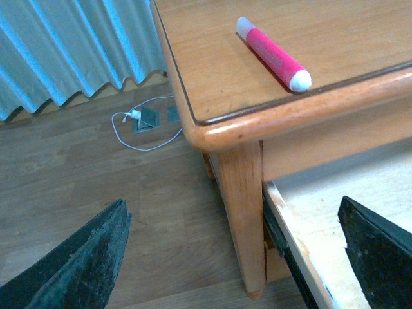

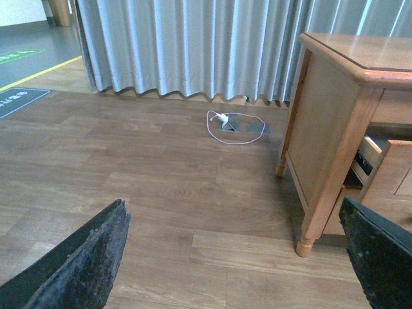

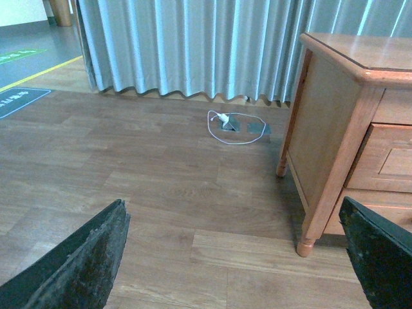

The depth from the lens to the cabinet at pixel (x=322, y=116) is 599 millimeters.
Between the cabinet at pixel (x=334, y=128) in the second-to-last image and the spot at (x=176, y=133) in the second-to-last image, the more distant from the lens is the spot at (x=176, y=133) in the second-to-last image.
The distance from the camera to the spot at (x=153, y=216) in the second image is 828 millimeters.
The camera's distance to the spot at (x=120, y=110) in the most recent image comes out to 1437 millimeters.
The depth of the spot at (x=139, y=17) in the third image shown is 1365 millimeters.
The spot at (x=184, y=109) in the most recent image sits 1494 millimeters from the camera.
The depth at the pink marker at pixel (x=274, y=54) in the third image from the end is 197 millimeters.
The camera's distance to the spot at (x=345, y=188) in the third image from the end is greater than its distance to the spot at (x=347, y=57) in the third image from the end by 134 millimeters.
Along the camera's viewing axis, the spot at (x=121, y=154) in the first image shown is 965 millimeters out.
